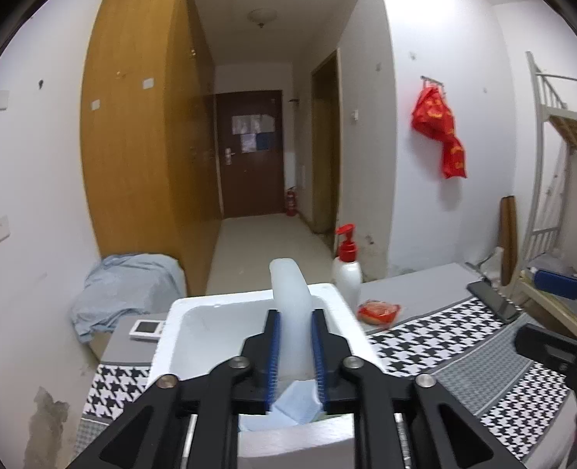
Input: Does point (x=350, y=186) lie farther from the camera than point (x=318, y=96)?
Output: No
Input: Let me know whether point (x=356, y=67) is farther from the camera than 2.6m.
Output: No
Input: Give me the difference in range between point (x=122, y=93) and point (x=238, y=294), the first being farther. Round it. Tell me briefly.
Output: Around 0.7m, I think.
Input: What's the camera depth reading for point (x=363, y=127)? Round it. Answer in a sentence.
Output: Its depth is about 1.6m.
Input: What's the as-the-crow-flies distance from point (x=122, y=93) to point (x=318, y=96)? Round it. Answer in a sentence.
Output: That's roughly 2.1m.
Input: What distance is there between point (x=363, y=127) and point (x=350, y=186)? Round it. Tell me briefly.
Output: Close to 0.5m.
